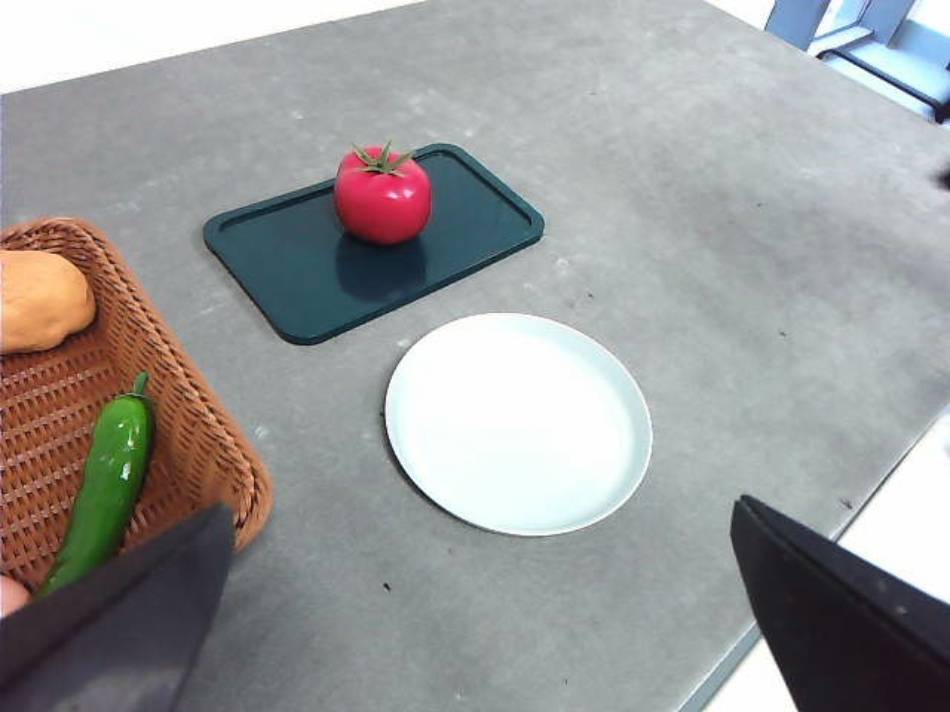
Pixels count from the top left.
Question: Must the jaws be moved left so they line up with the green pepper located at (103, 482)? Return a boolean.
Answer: True

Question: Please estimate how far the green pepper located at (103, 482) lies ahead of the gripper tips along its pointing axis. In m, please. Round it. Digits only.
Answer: 0.22

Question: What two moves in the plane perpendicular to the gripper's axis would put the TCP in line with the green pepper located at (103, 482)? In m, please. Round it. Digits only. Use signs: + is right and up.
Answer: [-0.21, -0.12]

